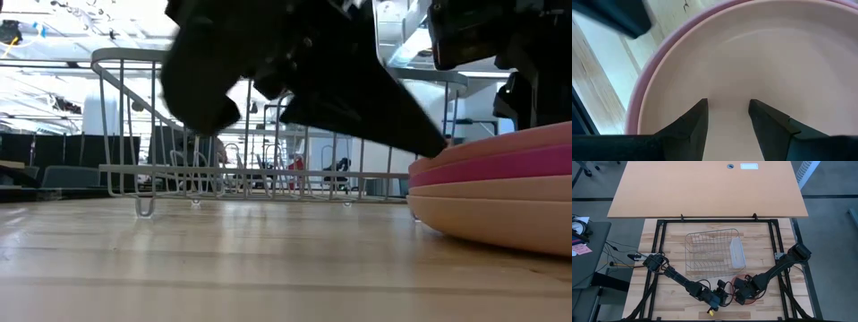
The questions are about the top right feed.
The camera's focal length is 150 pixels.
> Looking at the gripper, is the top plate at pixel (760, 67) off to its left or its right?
right
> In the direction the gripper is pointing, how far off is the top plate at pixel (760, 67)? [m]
0.021
